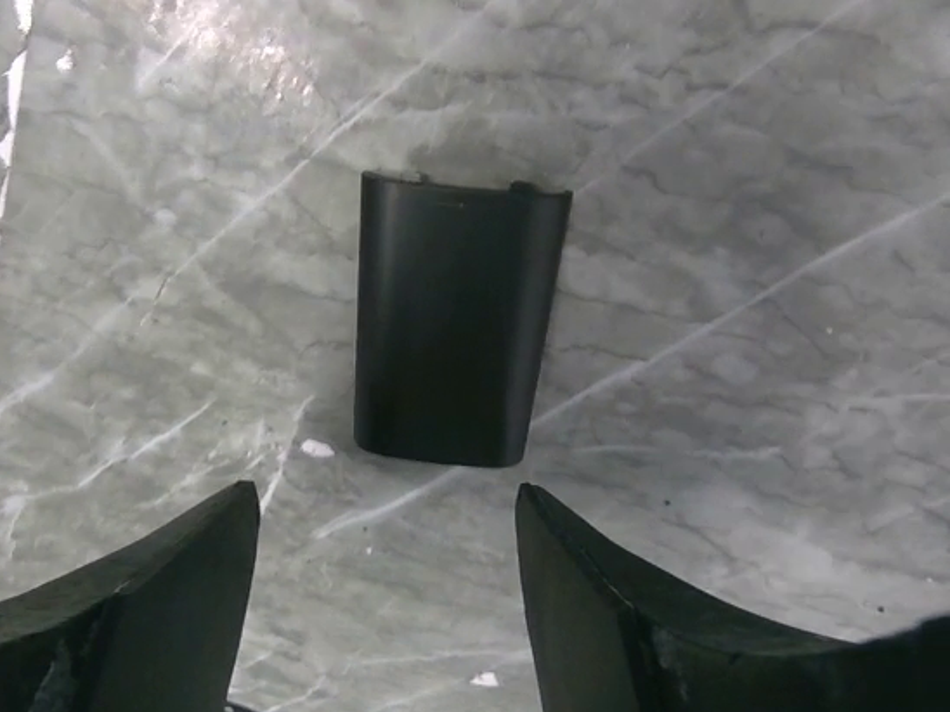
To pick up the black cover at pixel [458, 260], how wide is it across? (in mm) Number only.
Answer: 39
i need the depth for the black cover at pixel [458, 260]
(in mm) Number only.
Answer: 130
